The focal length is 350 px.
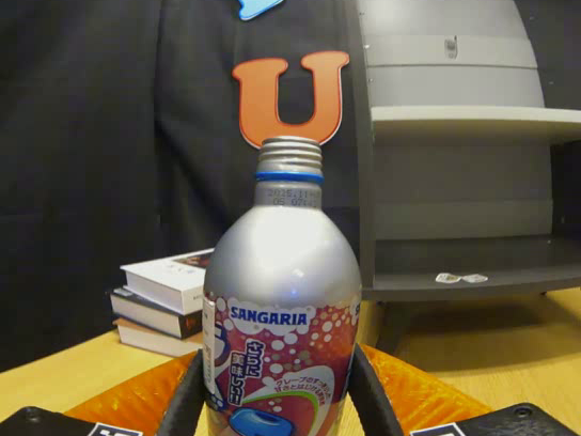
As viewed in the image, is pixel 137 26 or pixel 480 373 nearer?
pixel 480 373

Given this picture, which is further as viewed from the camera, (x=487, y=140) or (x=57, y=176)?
(x=57, y=176)

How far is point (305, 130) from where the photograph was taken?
0.75 m

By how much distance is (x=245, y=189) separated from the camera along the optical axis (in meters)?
0.81

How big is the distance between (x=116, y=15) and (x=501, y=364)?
120.1 centimetres

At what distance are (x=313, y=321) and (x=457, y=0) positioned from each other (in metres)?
0.72

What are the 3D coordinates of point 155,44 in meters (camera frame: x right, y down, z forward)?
(-0.395, -0.569, 0.820)

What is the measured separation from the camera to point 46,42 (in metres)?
0.58

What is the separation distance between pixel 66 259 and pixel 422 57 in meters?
0.90

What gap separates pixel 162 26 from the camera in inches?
32.57

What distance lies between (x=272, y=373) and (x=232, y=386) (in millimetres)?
17

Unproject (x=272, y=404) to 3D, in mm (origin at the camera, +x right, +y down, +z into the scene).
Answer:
(-6, 74, 103)

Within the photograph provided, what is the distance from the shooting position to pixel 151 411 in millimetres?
90

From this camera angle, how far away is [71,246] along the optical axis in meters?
0.68

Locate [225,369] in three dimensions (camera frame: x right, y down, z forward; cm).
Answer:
(-2.2, 6.0, 10.7)

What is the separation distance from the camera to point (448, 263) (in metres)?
0.39

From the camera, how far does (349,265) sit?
0.12m

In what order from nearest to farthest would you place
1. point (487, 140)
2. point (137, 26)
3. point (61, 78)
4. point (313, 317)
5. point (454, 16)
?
point (313, 317)
point (487, 140)
point (454, 16)
point (61, 78)
point (137, 26)

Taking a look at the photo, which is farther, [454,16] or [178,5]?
[178,5]

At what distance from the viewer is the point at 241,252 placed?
0.11 meters

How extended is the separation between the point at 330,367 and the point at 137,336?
1.303 feet

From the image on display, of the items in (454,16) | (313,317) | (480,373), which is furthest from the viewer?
(454,16)

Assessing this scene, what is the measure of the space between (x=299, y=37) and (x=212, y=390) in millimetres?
884
